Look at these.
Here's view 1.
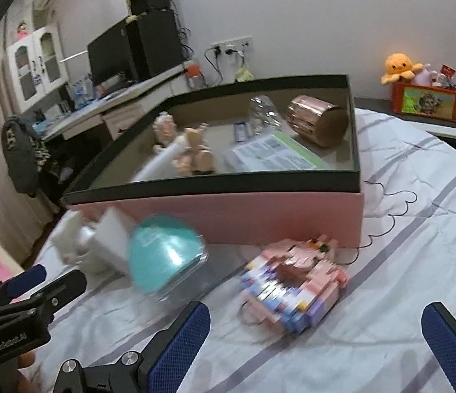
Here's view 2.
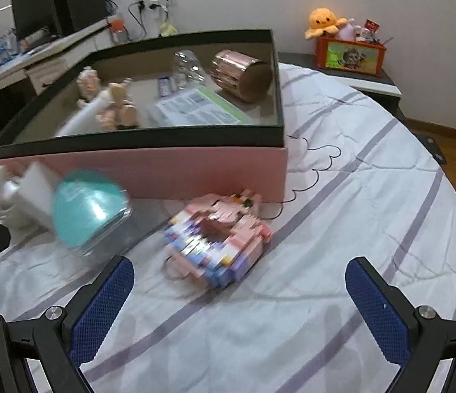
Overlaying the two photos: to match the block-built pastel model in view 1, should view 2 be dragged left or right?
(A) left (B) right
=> B
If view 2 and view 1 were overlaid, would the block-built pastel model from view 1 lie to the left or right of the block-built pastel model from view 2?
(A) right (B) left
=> A
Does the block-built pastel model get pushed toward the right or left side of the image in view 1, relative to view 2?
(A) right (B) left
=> A
